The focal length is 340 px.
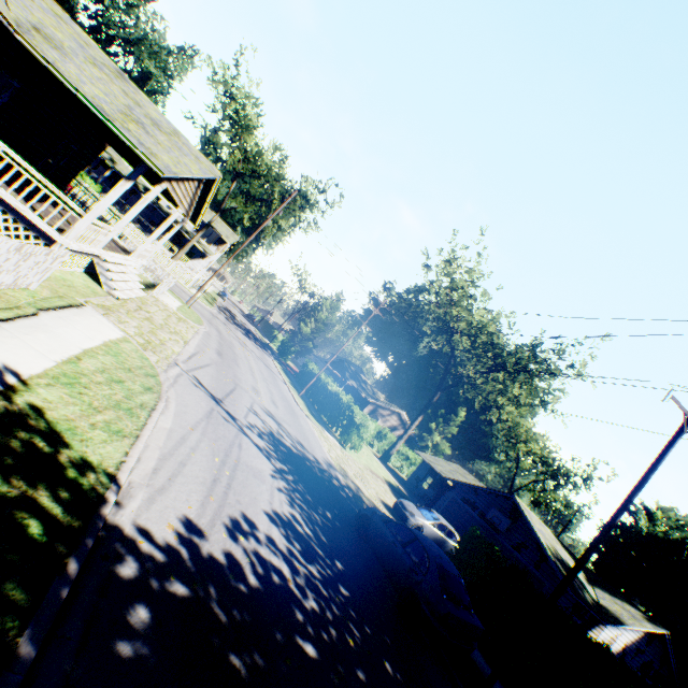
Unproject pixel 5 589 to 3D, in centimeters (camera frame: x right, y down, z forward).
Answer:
(-296, 215, 301)

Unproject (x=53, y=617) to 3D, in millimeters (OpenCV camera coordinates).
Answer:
(-2618, 2464, 3098)

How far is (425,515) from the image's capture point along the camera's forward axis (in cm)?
1902

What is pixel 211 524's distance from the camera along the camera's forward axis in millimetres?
6148

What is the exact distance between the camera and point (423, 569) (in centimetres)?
936

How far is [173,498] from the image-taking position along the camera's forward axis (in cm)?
597

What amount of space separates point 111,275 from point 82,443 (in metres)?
10.2

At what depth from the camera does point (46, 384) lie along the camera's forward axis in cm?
574

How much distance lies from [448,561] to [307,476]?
542 centimetres

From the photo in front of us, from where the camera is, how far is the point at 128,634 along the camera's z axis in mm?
3576

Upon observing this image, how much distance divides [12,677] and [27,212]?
11.3 metres

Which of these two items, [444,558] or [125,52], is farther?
[125,52]

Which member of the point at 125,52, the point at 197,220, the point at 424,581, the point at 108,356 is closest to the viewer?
the point at 108,356

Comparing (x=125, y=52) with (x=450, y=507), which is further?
(x=125, y=52)

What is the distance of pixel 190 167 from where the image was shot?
494 inches

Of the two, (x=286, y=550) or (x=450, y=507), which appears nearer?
(x=286, y=550)

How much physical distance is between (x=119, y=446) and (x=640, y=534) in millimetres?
64673

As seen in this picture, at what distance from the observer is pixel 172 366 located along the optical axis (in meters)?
11.7

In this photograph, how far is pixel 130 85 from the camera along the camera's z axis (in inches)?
531

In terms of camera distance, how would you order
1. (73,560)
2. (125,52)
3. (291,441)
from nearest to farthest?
(73,560) → (291,441) → (125,52)

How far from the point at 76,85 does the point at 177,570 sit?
12.0 m

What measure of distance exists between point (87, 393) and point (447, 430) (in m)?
66.4

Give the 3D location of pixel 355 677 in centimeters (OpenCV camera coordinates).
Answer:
(18, 546, 563)
